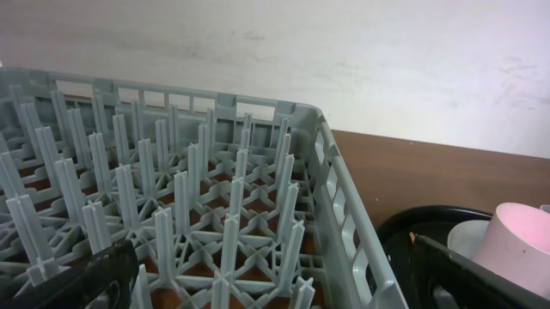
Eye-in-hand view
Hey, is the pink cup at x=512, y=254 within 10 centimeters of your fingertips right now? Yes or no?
No.
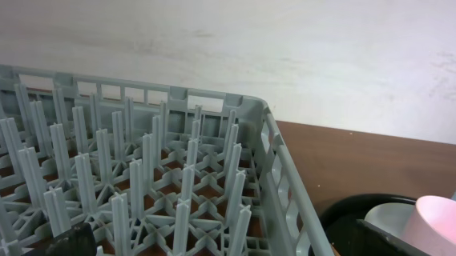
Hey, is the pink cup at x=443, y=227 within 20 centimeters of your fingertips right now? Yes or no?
No.
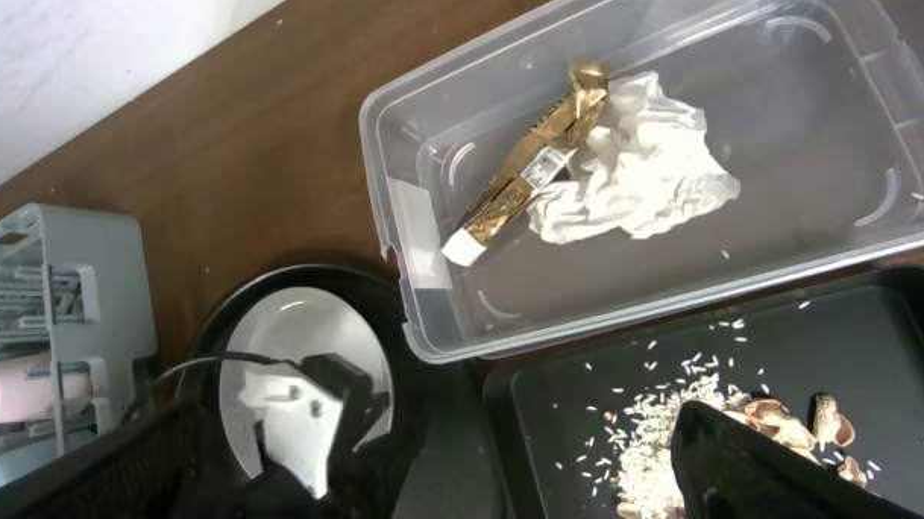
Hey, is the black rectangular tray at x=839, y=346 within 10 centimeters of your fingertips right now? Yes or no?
No.
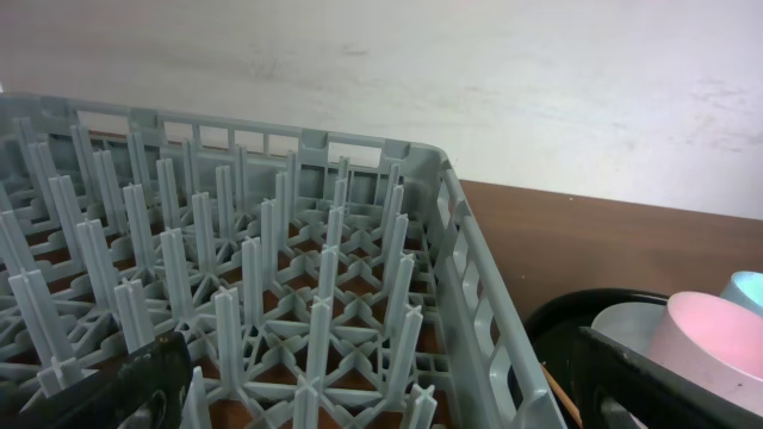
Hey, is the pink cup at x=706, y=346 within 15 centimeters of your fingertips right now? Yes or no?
No.
